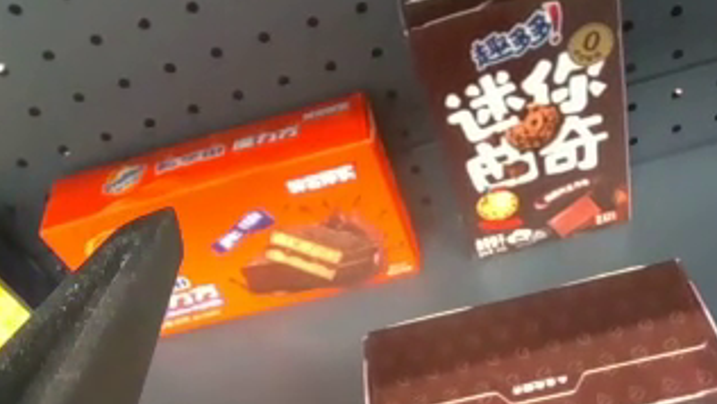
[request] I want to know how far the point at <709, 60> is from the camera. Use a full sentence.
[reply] The depth of the point at <709, 60> is 39.4 centimeters.
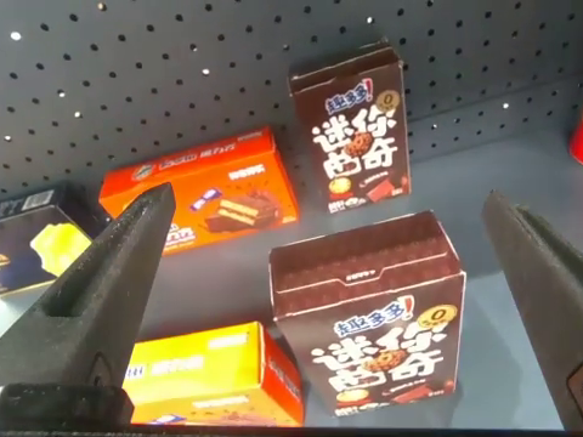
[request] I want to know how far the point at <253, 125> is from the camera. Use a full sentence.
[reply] The depth of the point at <253, 125> is 39.9 centimeters.
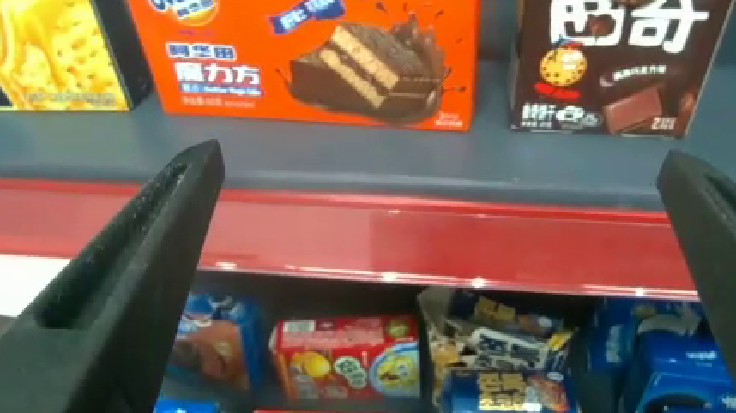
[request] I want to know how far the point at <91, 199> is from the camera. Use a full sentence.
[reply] The depth of the point at <91, 199> is 29.8 centimeters.
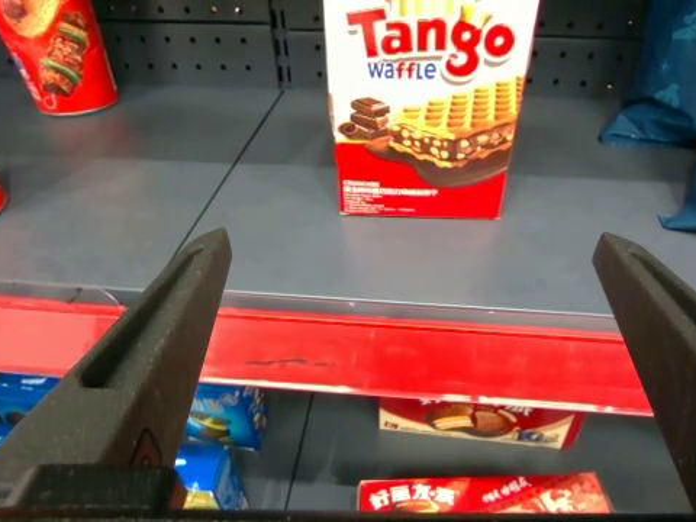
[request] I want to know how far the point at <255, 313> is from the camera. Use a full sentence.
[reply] The depth of the point at <255, 313> is 24.7 centimeters.
